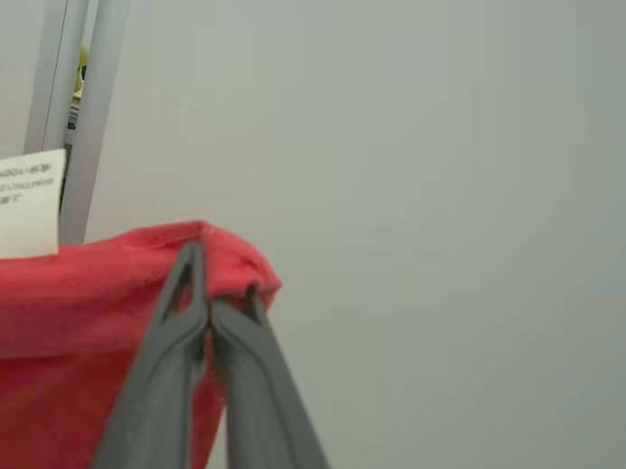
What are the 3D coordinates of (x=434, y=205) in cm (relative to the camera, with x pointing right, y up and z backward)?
(13.5, 3.4, -55.1)

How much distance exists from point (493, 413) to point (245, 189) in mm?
423

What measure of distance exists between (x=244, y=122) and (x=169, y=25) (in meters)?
0.129

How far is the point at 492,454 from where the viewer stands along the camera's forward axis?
2.036ft

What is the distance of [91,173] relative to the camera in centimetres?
44.9

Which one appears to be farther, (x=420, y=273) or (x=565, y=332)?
(x=565, y=332)

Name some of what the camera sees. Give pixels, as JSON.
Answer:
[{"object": "white label", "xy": [10, 206]}]

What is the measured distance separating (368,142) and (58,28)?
355mm

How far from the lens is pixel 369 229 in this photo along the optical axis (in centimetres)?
53.8

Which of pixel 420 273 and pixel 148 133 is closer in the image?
pixel 148 133

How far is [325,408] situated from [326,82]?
0.383 metres

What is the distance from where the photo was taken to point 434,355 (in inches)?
22.90

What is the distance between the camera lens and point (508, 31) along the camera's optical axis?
0.536 meters

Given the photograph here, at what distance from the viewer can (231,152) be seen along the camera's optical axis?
1.593 ft

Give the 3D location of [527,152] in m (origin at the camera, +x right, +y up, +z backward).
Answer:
(0.240, 0.094, -0.566)

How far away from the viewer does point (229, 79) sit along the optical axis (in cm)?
47.3

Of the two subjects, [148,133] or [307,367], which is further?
[307,367]

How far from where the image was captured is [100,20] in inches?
16.81
